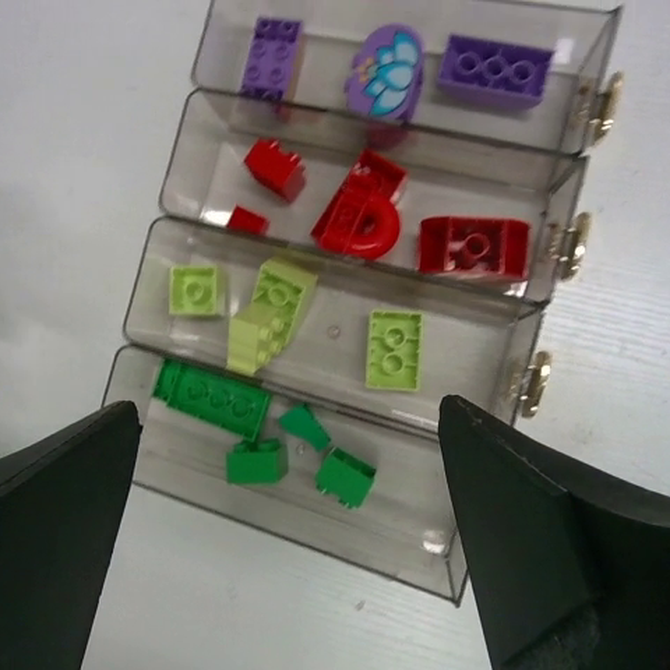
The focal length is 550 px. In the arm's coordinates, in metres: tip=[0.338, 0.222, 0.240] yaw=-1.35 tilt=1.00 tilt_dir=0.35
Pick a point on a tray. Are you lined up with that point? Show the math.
Tray: pixel (572, 115)
Where the gripper would land if it went straight down: (355, 407)
Gap right in the image ≈ 0.133 m
Gap up in the image ≈ 0.174 m
Image right, in the arm's axes = (cos(yaw), sin(yaw)) = (cos(-1.35), sin(-1.35)) = (0.219, -0.976)
Image up, in the arm's axes = (-sin(yaw), cos(yaw)) = (0.976, 0.219)
Move = gap right × image right + gap up × image up = 0.133 × (0.219, -0.976) + 0.174 × (0.976, 0.219) = (0.199, -0.092) m
New position = tip + move = (0.338, 0.222) + (0.199, -0.092) = (0.537, 0.130) m
Distance to move = √(0.199² + (-0.092)²) = 0.219 m
Lined up (within 0.02 m)? 0.219 ≥ 0.02, so no
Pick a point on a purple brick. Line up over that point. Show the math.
Purple brick: pixel (489, 73)
Where the gripper would land if it went straight down: (355, 407)
Gap right in the image ≈ 0.085 m
Gap up in the image ≈ 0.203 m
Image right, in the arm's axes = (cos(yaw), sin(yaw)) = (cos(-1.35), sin(-1.35)) = (0.219, -0.976)
Image up, in the arm's axes = (-sin(yaw), cos(yaw)) = (0.976, 0.219)
Move = gap right × image right + gap up × image up = 0.085 × (0.219, -0.976) + 0.203 × (0.976, 0.219) = (0.217, -0.039) m
New position = tip + move = (0.338, 0.222) + (0.217, -0.039) = (0.555, 0.183) m
Distance to move = √(0.217² + (-0.039)²) = 0.220 m
Lined up to begin with (within 0.02 m)? 0.220 ≥ 0.02, so no
